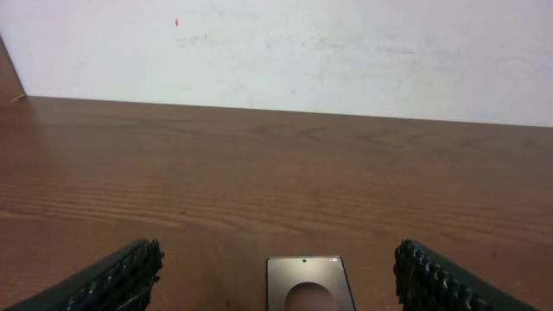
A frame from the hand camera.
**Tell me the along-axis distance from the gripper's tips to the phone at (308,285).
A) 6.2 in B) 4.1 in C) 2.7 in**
B

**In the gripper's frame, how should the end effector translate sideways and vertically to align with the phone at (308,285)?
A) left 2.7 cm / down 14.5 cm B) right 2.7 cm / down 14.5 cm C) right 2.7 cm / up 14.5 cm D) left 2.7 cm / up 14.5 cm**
B

